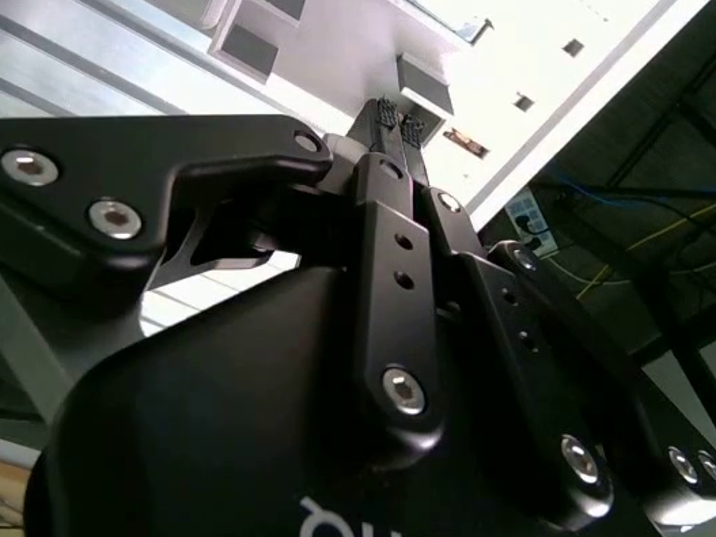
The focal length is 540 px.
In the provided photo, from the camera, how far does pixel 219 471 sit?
2.34 inches

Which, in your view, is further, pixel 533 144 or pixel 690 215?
pixel 690 215

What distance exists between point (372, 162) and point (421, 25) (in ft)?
0.645

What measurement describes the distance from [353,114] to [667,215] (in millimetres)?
1267

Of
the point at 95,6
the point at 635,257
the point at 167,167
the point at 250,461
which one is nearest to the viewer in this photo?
the point at 250,461

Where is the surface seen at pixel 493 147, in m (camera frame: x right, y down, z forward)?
(0.087, -0.078, 0.347)

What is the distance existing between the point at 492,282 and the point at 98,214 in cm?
7.2

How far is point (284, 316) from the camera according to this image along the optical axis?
0.273 ft

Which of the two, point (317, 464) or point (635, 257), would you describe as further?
point (635, 257)

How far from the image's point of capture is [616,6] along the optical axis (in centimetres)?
29.0

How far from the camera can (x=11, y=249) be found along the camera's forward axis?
0.233 ft

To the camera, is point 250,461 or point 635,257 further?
point 635,257

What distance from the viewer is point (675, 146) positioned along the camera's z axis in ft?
3.996

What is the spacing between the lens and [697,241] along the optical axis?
1391 mm

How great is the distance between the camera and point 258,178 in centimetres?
10.8

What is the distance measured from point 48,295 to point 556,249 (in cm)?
146.1

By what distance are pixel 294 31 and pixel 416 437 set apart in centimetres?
27.2

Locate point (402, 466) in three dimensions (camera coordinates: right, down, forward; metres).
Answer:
(0.006, 0.026, 0.071)

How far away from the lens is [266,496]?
60 mm

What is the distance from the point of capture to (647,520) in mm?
91

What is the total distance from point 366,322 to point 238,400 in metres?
0.022

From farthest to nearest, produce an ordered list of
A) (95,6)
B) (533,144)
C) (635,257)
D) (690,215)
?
(635,257), (690,215), (533,144), (95,6)

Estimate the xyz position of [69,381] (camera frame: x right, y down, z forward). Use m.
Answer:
(-0.036, 0.014, 0.066)
